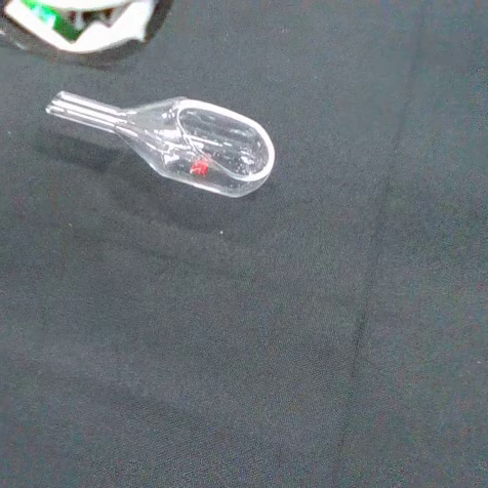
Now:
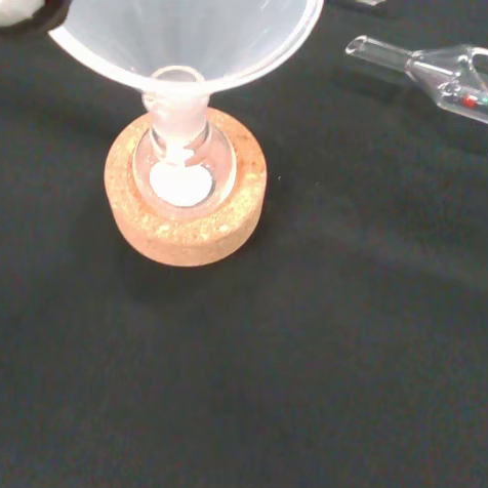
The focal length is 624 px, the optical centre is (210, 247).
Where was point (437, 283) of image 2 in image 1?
[130, 405]
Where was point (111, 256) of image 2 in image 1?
out of view
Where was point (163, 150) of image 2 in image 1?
out of view
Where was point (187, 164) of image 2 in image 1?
out of view
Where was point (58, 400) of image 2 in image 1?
out of view
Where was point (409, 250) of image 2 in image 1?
[99, 361]
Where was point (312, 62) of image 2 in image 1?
[11, 124]
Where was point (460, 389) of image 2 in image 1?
out of view
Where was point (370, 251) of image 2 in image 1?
[47, 366]
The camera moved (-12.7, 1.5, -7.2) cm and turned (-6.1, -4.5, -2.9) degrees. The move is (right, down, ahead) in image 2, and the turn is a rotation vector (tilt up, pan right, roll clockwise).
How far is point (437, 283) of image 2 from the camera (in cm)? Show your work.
In image 1: (130, 405)
Lens distortion: small
Without the rotation = (130, 405) rotated by (6.1, 4.5, 2.9) degrees = (175, 332)
Shift in x = 175 − 437 = -262 px
Pixels from centre = 175 − 210 = -35 px
Depth = (focal length × move right − pixels from centre × move ahead) / shift = (624 × (-12.7) − (-35) × (-7.2)) / (-262) = (-7924.8 − 252) / (-262) = -8176.8 / (-262) = 31.2 cm
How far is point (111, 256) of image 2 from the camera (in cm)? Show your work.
In image 1: out of view, so can't triangulate
Estimated depth ≈ 31.7 cm
